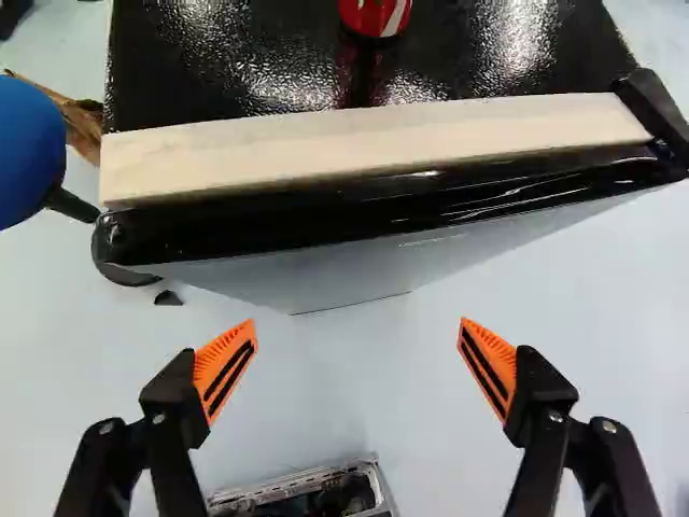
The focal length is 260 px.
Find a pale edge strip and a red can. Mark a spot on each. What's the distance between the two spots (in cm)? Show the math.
Pale edge strip: pixel (367, 145), depth ≈ 18.3 cm
Red can: pixel (374, 14), depth ≈ 18.7 cm
Gap across the image ≈ 10.1 cm
Depth gap = 18.7 − 18.3 = 0.4 cm
Distance = √(gap across the image² + depth gap²) = √(10.1² + 0.4²) = 10.1 cm
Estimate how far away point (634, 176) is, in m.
0.217
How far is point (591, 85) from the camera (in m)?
0.223
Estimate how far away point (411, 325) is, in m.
0.949
